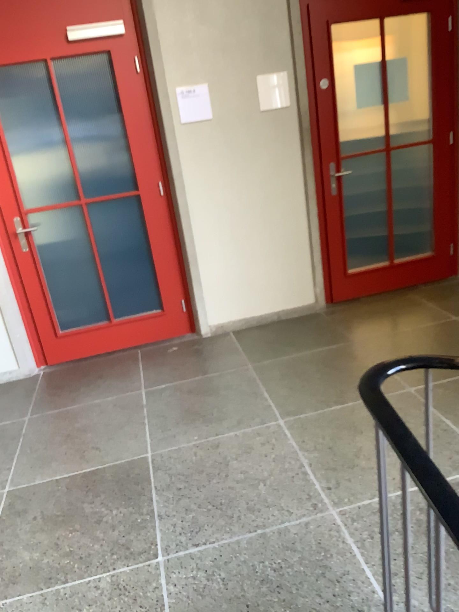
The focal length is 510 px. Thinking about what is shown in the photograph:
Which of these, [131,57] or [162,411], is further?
[131,57]

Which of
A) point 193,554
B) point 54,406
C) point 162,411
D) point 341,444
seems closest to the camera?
point 193,554

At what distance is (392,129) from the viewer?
376 cm

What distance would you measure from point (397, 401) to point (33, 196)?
2570mm

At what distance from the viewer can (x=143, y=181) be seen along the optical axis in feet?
11.5

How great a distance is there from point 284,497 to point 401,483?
100 centimetres

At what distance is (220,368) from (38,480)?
4.17 ft

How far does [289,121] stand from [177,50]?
87cm

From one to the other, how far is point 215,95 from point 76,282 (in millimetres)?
1572

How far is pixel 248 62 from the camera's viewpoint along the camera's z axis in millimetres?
3348

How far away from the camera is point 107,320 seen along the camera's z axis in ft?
12.3

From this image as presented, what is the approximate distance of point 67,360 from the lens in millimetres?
3729

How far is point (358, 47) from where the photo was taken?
355 centimetres

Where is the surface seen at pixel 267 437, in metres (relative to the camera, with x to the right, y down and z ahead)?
(0.18, 0.66, 2.55)

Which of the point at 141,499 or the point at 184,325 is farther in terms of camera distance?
the point at 184,325

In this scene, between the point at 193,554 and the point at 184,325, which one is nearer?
the point at 193,554

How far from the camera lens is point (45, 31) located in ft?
10.2

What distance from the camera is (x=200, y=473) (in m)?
2.36

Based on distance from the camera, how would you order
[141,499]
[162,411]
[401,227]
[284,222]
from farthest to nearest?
[401,227] > [284,222] > [162,411] > [141,499]

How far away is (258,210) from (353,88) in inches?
43.0

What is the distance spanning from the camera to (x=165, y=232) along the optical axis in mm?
3654

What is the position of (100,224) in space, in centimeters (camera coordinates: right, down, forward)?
(-89, -55, 354)

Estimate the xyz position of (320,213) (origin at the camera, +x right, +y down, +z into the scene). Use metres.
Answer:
(0.66, -0.67, 3.78)
